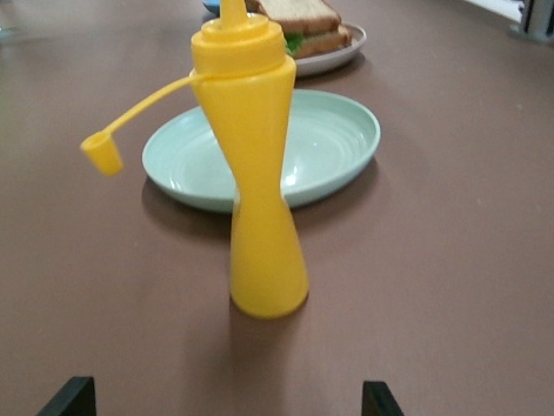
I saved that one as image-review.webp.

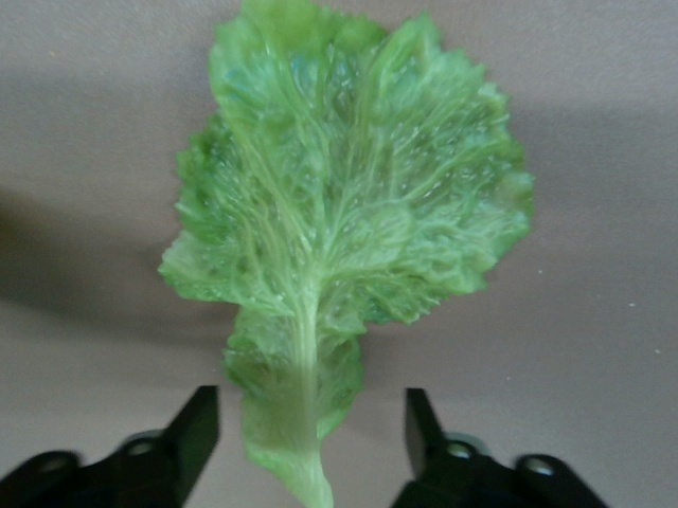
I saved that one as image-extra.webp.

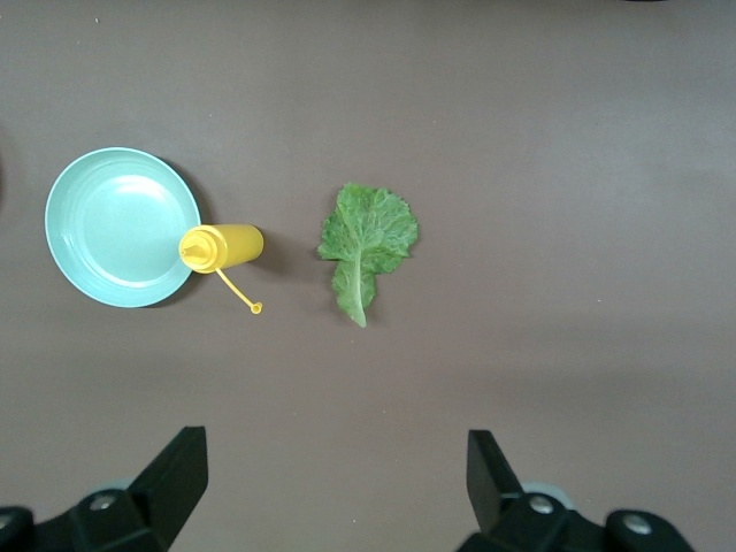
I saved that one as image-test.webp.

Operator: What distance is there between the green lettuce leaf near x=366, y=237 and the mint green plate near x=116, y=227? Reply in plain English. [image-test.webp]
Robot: A straight line from the green lettuce leaf near x=366, y=237 to the mint green plate near x=116, y=227 would be 32.2 cm long.
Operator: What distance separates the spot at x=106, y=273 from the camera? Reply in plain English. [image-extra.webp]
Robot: The distance between the lens and the spot at x=106, y=273 is 15.8 cm.
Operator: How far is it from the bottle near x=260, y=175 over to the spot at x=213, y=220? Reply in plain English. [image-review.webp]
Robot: Measured in 3D, the distance from the bottle near x=260, y=175 to the spot at x=213, y=220 is 13.3 cm.
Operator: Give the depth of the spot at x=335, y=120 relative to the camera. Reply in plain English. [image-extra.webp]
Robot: The camera is separated from the spot at x=335, y=120 by 12.2 cm.
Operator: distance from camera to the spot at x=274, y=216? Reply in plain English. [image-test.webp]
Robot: The spot at x=274, y=216 has a depth from the camera of 56.8 cm.
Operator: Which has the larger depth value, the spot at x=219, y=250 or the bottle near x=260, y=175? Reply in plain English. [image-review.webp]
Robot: Of the two, the spot at x=219, y=250 and the bottle near x=260, y=175, the farther is the spot at x=219, y=250.
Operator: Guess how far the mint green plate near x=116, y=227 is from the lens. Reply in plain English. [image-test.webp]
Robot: The mint green plate near x=116, y=227 has a depth from the camera of 56.8 cm.
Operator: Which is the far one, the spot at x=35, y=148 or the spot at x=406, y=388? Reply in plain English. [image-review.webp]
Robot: Looking at the spot at x=35, y=148 and the spot at x=406, y=388, the one further back is the spot at x=35, y=148.
